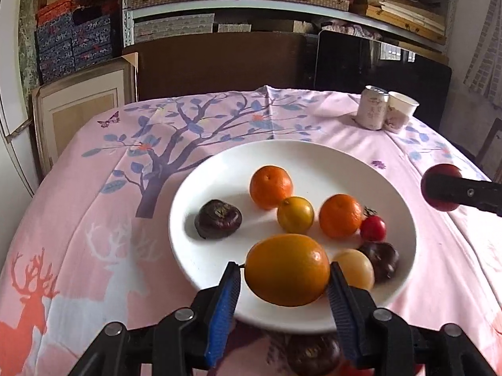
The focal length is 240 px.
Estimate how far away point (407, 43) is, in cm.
104.6
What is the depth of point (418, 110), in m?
1.270
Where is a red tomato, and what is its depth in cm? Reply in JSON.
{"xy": [449, 170], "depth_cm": 15.2}
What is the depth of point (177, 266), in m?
0.215
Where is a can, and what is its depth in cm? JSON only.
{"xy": [372, 106], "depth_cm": 46.4}
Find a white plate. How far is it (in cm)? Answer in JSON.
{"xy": [322, 172], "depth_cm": 32.6}
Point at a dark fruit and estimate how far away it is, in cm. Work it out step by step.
Position in the image: (218, 218)
Edges: (197, 213), (237, 229)
Size in the image = √((237 - 197)² + (229 - 213)²) = 43 px
Physical size ≈ 4.2 cm
Depth = focal length · physical size / size in the image = 240 · 4.2 / 43 = 23.4 cm
